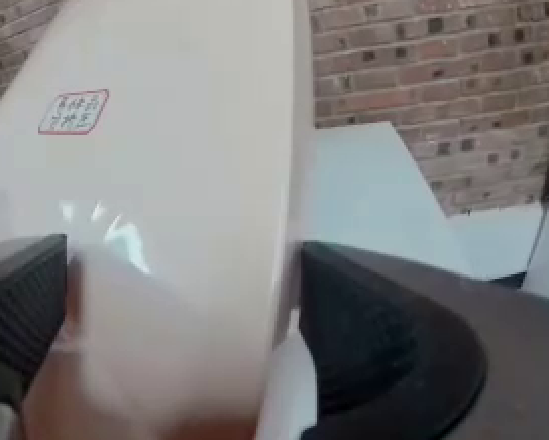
Do you think point (269,261) or point (370,91) is closer to the camera?
[a] point (269,261) [b] point (370,91)
a
Ranking point (368,208) and point (327,118) by distance from the camera, which comes out farther?
[a] point (327,118) [b] point (368,208)
a
Where along the depth axis is point (372,37), counting from the camera?
[a] 22 centimeters [b] 70 centimeters [c] 39 centimeters [d] 126 centimeters
b
